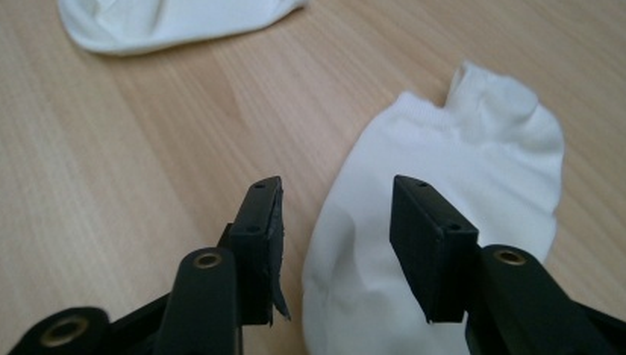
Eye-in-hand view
Find the depth of the spot at (217, 264). Tell me briefly.
From the viewpoint of this photo, the spot at (217, 264) is 6.4 centimeters away.
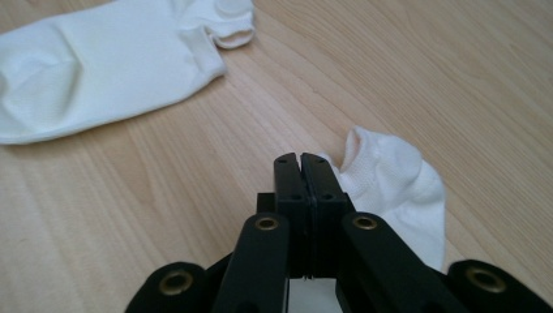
Find the depth of the spot at (256, 166). Tell me briefly.
From the viewpoint of this photo, the spot at (256, 166) is 14.7 centimeters away.
